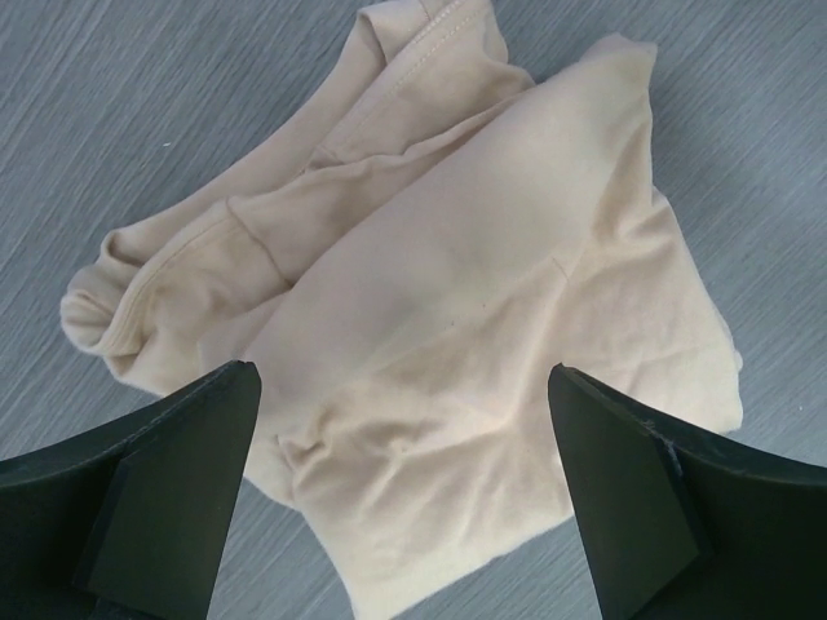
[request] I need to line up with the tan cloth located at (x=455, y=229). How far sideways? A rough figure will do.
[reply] Right 18 mm
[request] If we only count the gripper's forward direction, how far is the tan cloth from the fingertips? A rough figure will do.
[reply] 54 mm
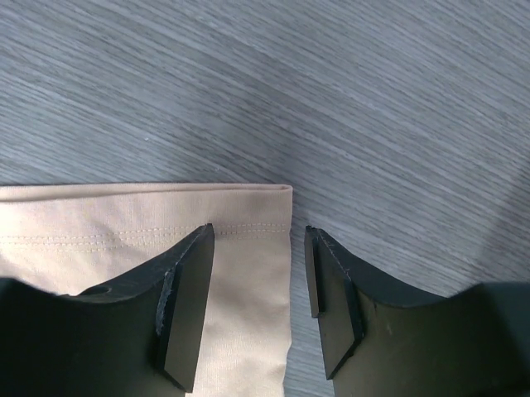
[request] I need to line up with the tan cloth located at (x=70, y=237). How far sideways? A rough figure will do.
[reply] Left 87 mm
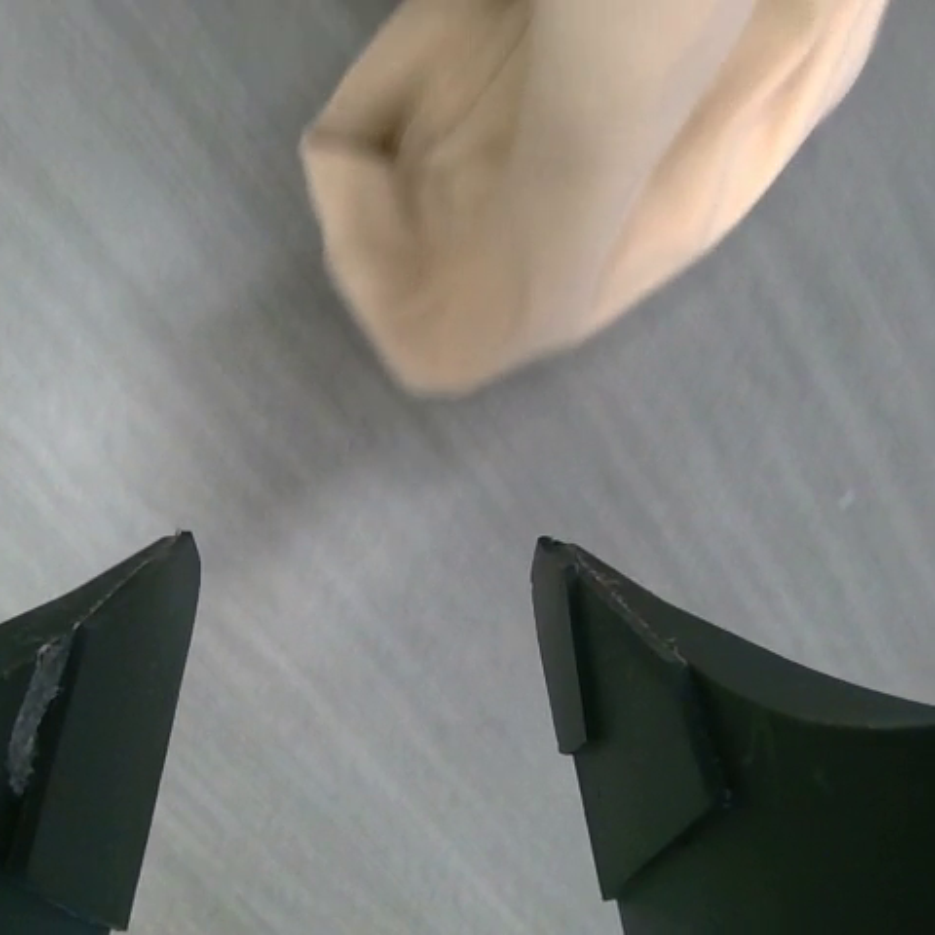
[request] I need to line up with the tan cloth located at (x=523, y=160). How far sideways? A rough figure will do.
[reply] Right 27 mm
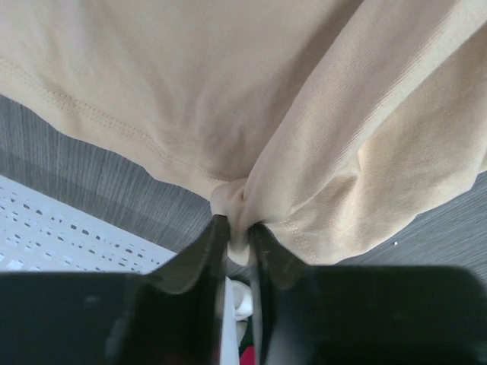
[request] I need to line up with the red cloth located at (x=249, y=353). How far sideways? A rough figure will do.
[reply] Right 7 mm
